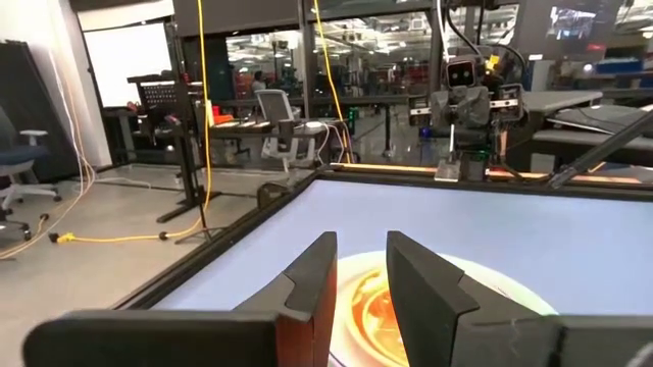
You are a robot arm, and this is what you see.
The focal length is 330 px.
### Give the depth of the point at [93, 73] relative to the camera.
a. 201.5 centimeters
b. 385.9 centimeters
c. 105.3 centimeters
b.

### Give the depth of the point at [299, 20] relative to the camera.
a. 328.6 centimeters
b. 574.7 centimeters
a.

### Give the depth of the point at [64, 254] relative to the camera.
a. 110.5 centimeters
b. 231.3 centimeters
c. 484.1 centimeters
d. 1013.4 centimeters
b.

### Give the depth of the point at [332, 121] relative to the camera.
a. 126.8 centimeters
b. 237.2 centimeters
b.

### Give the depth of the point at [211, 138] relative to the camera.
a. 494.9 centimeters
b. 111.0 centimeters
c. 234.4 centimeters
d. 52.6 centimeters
c.

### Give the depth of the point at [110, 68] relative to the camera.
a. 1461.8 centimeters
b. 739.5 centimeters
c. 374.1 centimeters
c.

